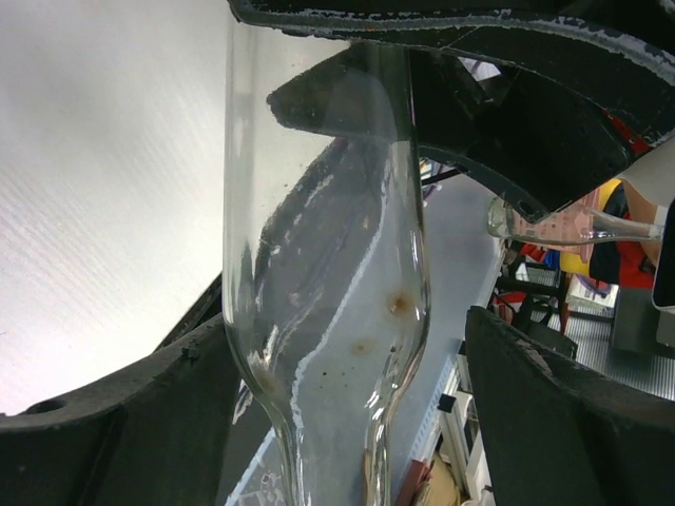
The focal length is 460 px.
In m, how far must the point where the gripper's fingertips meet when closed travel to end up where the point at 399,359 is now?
0.044

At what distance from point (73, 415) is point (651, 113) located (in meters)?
0.131

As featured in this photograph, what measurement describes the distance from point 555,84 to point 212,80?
0.655 ft

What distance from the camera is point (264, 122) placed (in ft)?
0.379

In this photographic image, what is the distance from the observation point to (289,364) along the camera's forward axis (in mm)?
105

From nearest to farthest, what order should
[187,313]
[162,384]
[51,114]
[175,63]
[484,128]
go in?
[162,384] < [484,128] < [51,114] < [175,63] < [187,313]

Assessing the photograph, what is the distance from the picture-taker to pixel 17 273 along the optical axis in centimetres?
20.4

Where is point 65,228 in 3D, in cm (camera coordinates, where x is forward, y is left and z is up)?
(21.9, 12.7, 1.2)

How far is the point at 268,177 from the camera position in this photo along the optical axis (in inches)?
4.39

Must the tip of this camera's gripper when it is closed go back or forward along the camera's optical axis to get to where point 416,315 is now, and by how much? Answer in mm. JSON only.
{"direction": "back", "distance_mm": 41}

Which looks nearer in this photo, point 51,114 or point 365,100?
point 365,100

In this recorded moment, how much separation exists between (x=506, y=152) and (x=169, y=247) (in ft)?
0.628

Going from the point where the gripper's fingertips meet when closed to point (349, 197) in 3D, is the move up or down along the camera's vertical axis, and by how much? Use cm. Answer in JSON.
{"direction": "up", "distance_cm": 3.3}

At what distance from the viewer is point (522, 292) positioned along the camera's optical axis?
4.049 m

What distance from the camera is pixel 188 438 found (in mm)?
96

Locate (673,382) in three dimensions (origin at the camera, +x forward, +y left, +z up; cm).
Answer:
(376.2, -290.8, -111.9)

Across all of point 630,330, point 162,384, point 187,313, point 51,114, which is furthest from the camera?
point 630,330

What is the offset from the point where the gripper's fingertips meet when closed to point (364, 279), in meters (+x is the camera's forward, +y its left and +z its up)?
(-0.042, -0.001, 0.013)

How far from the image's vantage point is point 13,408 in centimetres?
21.1

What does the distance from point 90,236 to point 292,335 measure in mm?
169

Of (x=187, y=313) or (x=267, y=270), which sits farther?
(x=187, y=313)

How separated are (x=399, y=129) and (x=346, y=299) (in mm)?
48

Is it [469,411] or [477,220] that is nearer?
[477,220]

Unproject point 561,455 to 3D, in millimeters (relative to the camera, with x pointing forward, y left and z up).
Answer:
(74, -38, -34)

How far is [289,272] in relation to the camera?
106 mm

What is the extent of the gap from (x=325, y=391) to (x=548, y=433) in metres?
0.048

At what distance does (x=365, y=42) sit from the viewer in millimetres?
122
